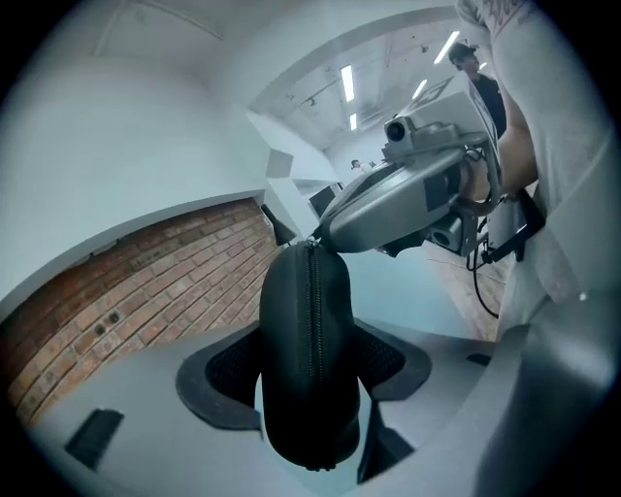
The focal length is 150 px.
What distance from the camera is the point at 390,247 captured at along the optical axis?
12.1cm

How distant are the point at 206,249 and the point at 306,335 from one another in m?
0.78

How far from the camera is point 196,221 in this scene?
2.180 ft

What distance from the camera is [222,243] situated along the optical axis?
2.496ft

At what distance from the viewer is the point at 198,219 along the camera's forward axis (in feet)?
2.23

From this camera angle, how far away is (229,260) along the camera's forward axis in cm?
75.5

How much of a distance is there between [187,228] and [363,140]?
16.354 ft

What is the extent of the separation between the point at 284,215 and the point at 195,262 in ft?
2.43

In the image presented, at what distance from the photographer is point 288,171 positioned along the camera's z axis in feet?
4.51

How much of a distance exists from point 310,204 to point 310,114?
2436 mm

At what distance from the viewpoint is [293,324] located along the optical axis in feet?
0.27

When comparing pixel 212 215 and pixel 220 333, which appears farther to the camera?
pixel 212 215

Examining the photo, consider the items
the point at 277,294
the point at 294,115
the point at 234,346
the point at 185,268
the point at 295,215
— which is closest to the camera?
the point at 234,346

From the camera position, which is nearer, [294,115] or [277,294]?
[277,294]

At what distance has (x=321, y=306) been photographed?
0.09m

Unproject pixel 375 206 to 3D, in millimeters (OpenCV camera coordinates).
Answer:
(33, -21, 67)

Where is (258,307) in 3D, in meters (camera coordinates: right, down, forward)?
(-0.280, 0.338, 0.781)

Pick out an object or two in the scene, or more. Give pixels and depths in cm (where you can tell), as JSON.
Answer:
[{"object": "black glasses case", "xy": [309, 359]}, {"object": "zipper", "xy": [311, 320], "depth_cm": 8.1}]
